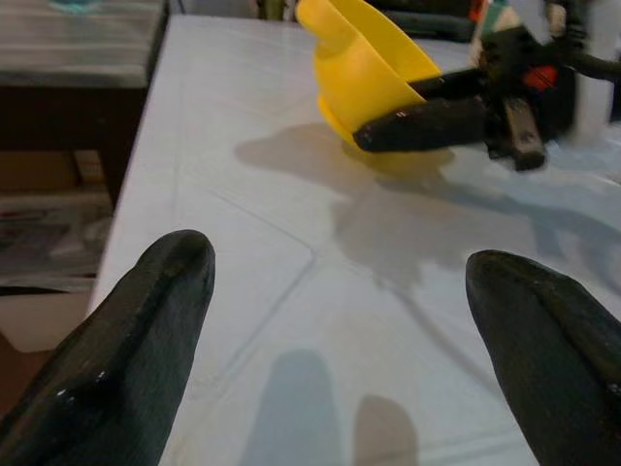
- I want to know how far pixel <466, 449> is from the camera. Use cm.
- It's 12.2 cm away.
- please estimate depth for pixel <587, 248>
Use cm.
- The camera is 21.5 cm from pixel <587, 248>.
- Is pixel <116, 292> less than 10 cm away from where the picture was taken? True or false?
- True.
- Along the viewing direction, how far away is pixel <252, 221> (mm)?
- Close to 204 mm.
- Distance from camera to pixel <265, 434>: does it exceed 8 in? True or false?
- False.
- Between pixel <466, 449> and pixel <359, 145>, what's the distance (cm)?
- Close to 16.1 cm.
